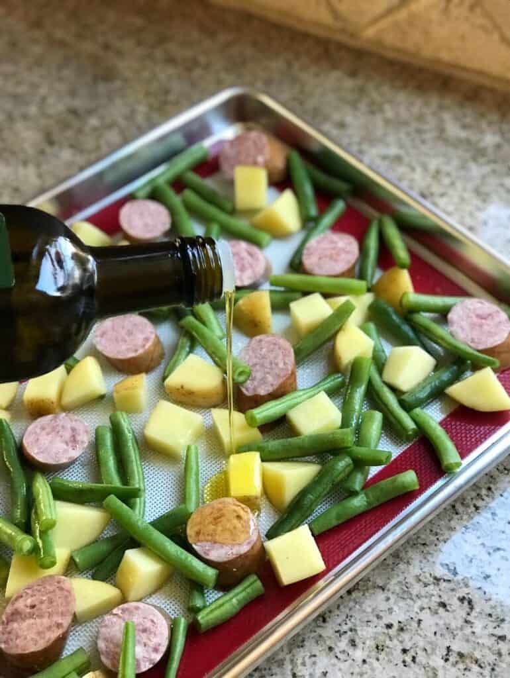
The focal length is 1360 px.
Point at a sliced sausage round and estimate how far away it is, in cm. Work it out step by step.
Position in the image: (226, 539)
Edge pixels: (208, 503), (246, 576)
Apparent size = sqrt((246 - 208)**2 + (576 - 503)**2) = 82 px
Actual size ~ 3.3 cm
Depth = focal length * actual size / apparent size = 1360 * 3.3 / 82 = 54.7 cm
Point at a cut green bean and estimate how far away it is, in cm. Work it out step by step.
Position in the image: (300, 445)
Edge pixels: (237, 451), (352, 438)
Apparent size = sqrt((352 - 237)**2 + (451 - 438)**2) = 116 px
Actual size ~ 5.0 cm
Depth = focal length * actual size / apparent size = 1360 * 5.0 / 116 = 58.6 cm
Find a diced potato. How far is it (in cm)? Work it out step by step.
Position in the image: (32, 570)
Edge pixels: (6, 582), (69, 554)
Apparent size = sqrt((69 - 6)**2 + (582 - 554)**2) = 69 px
Actual size ~ 2.8 cm
Depth = focal length * actual size / apparent size = 1360 * 2.8 / 69 = 55.2 cm
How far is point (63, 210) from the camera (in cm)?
70.3
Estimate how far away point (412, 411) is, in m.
0.60
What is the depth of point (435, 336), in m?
0.63
